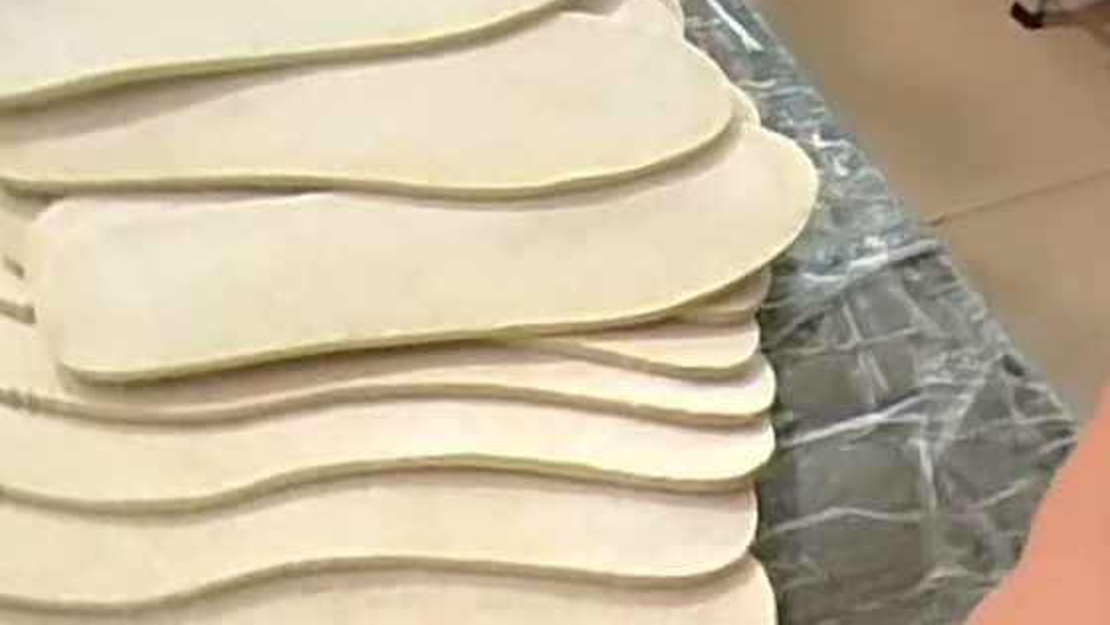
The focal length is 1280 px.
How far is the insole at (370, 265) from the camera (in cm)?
43.6
